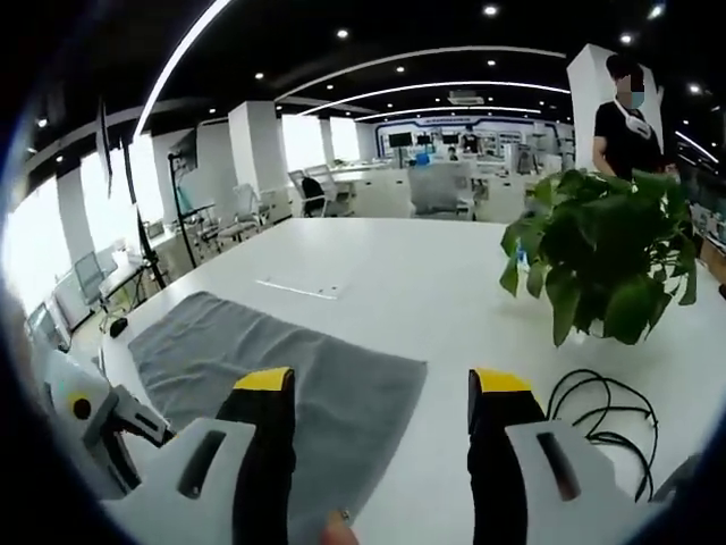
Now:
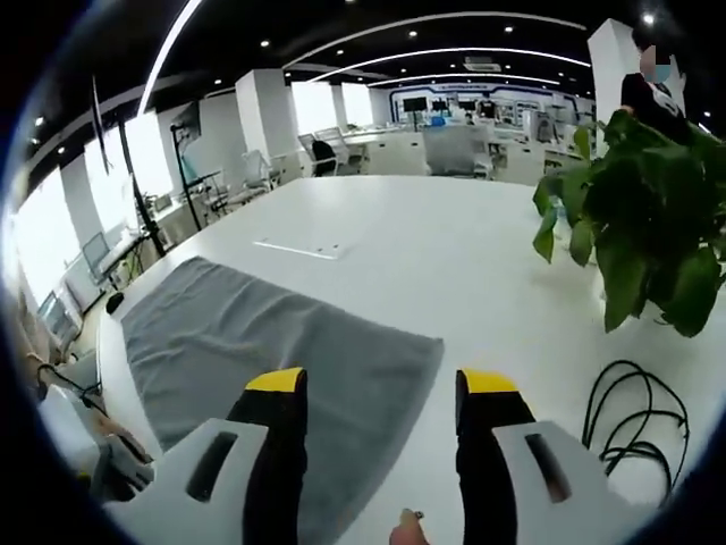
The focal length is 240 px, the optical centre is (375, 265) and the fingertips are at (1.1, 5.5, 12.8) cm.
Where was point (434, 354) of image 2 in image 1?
[420, 374]
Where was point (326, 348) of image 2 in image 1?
[334, 371]
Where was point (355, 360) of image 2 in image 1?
[358, 380]
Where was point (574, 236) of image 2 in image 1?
[531, 274]
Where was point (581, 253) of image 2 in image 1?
[535, 288]
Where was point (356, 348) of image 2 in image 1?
[358, 370]
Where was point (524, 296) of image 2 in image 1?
[492, 326]
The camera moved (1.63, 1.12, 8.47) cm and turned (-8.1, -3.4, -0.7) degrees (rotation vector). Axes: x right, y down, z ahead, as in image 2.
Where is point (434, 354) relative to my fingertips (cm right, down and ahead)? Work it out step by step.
Same point in image 1: (420, 374)
Lens distortion: too large to triangulate
Depth by eye ≈ 25.3 cm
Right of the camera ≈ 6.6 cm
Down from the camera ≈ 10.1 cm
Offset = (right, down, depth) - fingertips = (6.6, 10.1, 25.3) - (1.1, 5.5, 12.8) = (5.5, 4.6, 12.5) cm
Would the fingertips close on that exact spot? no
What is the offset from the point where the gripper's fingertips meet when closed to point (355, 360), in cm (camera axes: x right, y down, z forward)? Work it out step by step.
Same point in image 1: (358, 380)
Lens distortion: too large to triangulate
Depth by eye ≈ 26.1 cm
Right of the camera ≈ -2.3 cm
Down from the camera ≈ 11.0 cm
Offset = (right, down, depth) - fingertips = (-2.3, 11.0, 26.1) - (1.1, 5.5, 12.8) = (-3.4, 5.5, 13.3) cm
Would the fingertips close on that exact spot? no
